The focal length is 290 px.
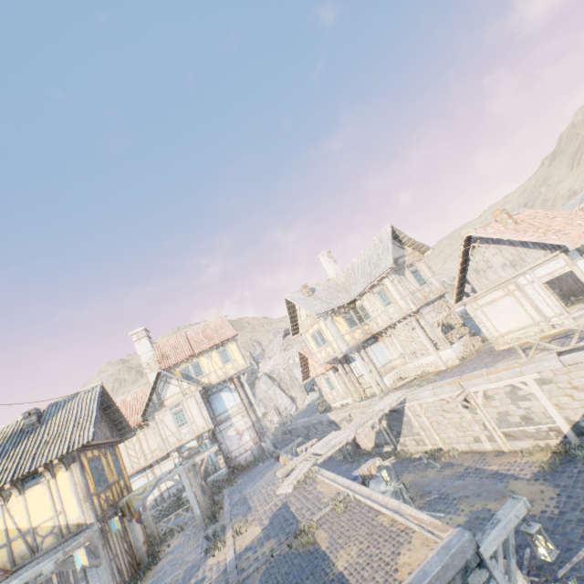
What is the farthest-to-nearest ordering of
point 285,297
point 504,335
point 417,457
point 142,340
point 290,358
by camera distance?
1. point 290,358
2. point 142,340
3. point 285,297
4. point 417,457
5. point 504,335

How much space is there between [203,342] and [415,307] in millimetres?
18046

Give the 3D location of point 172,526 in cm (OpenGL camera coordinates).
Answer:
(-663, -1308, -1625)

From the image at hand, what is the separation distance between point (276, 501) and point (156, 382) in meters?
15.2

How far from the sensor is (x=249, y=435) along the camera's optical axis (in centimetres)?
2419

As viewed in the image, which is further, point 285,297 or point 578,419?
point 285,297

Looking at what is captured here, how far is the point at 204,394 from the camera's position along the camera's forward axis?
967 inches

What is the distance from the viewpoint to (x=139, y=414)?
77.6 ft

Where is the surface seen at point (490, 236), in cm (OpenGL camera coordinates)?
(922, 256, -1356)

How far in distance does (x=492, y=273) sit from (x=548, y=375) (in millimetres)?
5536

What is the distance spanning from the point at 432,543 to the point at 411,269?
55.6ft

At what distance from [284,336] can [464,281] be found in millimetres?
57552

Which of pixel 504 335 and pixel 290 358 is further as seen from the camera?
pixel 290 358

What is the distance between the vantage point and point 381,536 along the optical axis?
661 centimetres

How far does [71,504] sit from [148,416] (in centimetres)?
1141

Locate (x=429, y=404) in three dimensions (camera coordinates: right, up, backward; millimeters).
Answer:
(7540, -6187, -16031)

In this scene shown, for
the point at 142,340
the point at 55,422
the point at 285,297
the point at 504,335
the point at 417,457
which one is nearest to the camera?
the point at 55,422

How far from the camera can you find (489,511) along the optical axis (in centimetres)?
1031

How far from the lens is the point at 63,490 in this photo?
1166 centimetres

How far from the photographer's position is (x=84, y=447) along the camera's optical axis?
512 inches

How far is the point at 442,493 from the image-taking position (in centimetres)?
1271

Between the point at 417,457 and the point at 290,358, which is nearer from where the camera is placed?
the point at 417,457

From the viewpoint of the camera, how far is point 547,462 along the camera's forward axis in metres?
11.0
